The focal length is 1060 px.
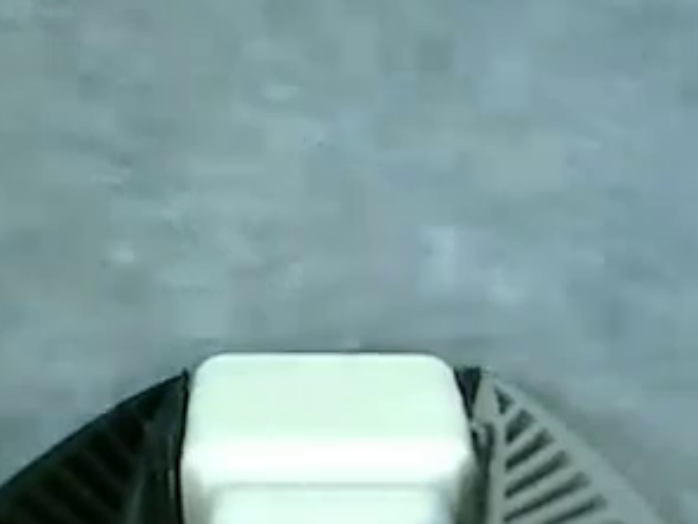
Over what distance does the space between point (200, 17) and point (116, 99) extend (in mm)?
14

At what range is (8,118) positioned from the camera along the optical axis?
0.12 metres

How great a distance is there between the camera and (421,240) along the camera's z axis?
122 mm

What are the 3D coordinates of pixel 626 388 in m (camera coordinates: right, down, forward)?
(0.032, 0.015, 0.124)

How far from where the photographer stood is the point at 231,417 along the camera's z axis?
0.12 m

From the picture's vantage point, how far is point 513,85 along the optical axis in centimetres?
11.5

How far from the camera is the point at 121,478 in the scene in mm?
109

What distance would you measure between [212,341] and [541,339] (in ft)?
0.13

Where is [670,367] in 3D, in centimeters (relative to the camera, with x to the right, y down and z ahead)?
(3.6, 1.2, 12.3)

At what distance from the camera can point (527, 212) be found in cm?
11.9

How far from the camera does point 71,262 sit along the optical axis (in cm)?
13.0

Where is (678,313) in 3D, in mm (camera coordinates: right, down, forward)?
(36, 6, 121)

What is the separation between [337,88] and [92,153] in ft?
0.10

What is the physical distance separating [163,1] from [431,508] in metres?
0.06

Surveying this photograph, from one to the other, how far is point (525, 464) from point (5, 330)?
0.07 meters

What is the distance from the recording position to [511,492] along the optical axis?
10.5cm

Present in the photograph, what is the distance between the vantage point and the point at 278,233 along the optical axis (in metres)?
0.12

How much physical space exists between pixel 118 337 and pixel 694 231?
69 millimetres
